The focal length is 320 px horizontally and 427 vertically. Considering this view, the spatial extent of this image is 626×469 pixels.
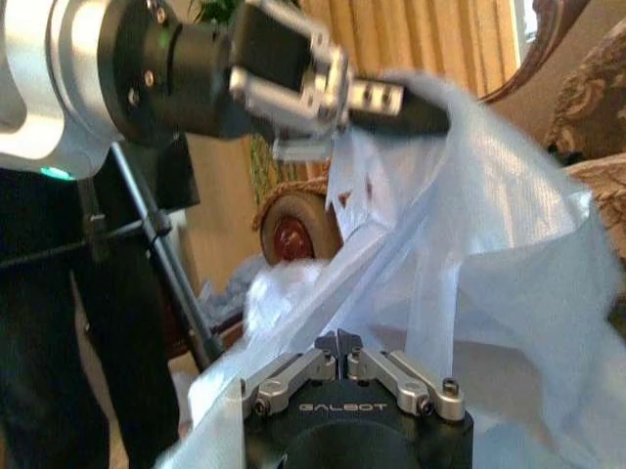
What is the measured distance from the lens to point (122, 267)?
28.21 inches

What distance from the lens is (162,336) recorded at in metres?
0.83

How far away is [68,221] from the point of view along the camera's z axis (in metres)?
0.63

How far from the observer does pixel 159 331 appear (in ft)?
2.67

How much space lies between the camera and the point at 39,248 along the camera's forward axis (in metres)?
0.58

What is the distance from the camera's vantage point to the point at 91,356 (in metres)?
0.72

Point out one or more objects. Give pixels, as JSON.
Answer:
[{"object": "film", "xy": [488, 235]}]

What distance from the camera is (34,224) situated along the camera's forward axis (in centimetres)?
57.0

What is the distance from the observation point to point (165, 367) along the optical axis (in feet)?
2.73

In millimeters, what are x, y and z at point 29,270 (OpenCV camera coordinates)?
(-525, 39, 576)
